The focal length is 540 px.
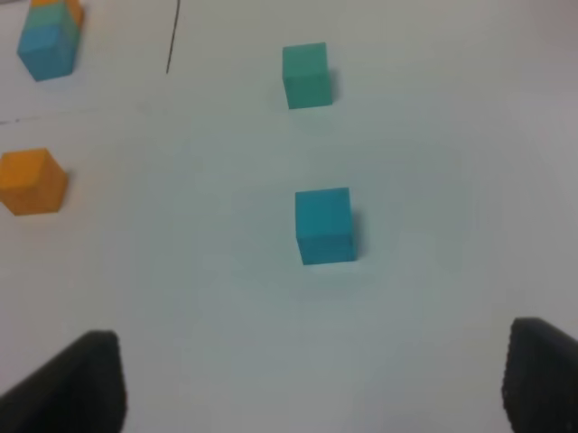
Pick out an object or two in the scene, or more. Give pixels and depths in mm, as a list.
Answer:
- blue cube (324, 226): 378 mm

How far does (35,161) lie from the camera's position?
0.456 m

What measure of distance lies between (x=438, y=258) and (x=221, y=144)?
219 millimetres

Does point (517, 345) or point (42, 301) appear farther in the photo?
point (42, 301)

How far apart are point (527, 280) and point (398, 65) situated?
252 millimetres

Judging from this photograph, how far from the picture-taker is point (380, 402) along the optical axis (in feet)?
1.114

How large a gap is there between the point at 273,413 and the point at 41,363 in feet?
0.555

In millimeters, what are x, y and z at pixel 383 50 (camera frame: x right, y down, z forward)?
(96, -169, 547)

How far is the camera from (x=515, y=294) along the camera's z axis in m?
0.372

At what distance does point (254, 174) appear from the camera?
469 millimetres

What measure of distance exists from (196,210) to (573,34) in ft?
1.301

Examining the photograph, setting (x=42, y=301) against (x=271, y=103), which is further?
(x=271, y=103)

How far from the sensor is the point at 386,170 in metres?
0.453

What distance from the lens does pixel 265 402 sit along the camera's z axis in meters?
0.348

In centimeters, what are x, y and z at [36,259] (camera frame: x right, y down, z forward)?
(-20.1, 3.2, 44.2)

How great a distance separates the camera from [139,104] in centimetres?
54.4

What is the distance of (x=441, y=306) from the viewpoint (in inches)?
14.71

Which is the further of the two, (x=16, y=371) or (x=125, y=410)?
(x=16, y=371)
